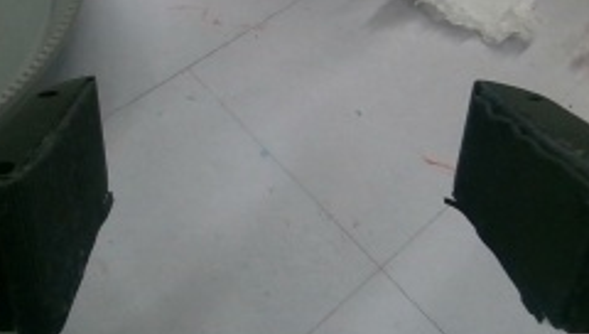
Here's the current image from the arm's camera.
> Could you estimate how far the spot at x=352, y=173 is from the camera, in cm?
The spot at x=352, y=173 sits about 17.3 centimeters away.
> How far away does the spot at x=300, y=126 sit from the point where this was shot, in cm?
About 17.9 centimeters from the camera.
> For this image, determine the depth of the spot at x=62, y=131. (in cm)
The camera is 8.3 centimeters from the spot at x=62, y=131.
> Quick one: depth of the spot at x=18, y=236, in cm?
7.2 centimeters from the camera.
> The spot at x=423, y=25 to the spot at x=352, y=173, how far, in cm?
Close to 7.1 centimeters.
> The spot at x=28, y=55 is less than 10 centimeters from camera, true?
No
